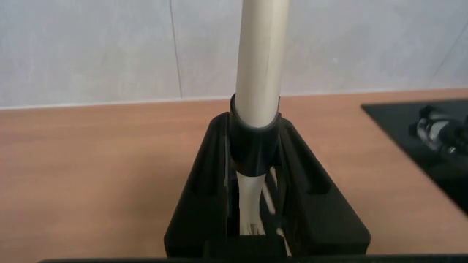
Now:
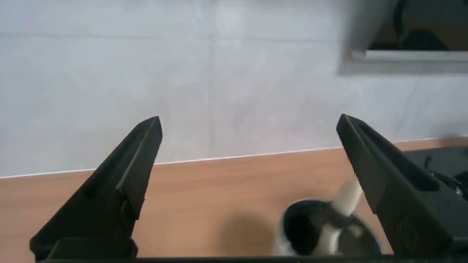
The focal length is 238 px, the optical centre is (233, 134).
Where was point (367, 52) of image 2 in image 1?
out of view
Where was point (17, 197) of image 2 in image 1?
out of view
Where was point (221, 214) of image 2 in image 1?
[166, 166]
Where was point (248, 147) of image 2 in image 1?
[226, 85]
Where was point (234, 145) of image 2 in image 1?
[207, 83]
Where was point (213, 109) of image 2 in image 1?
[173, 31]
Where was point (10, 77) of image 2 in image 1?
out of view
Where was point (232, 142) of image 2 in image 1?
[204, 79]
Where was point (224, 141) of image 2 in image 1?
[193, 76]
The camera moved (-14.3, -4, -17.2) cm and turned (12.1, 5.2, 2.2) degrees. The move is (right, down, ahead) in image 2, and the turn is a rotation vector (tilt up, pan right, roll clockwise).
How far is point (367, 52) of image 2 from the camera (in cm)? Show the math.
In image 1: out of view, so can't triangulate
Depth by eye ≈ 73.7 cm
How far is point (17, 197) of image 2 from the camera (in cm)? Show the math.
In image 1: out of view, so can't triangulate
Depth by eye ≈ 59.4 cm
